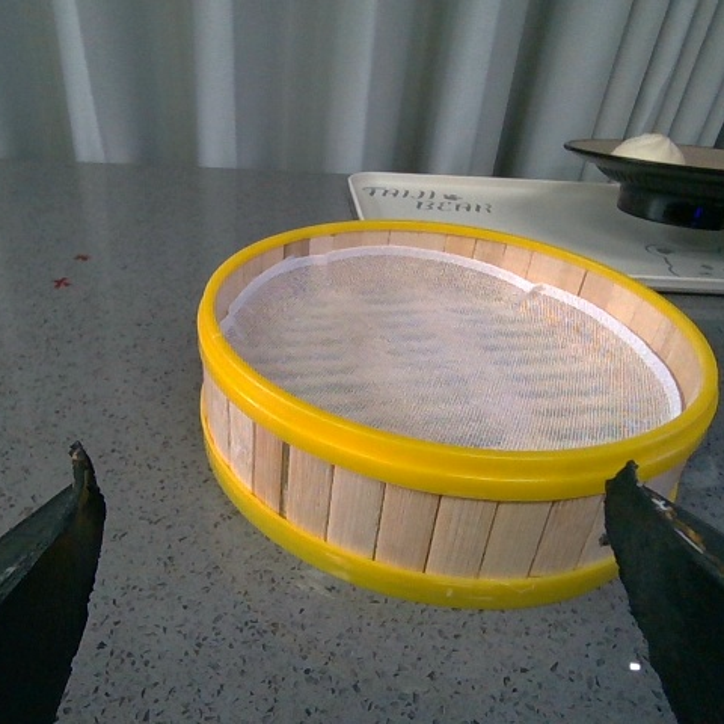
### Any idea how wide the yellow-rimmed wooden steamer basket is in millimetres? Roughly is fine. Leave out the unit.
172

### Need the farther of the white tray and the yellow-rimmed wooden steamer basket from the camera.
white tray

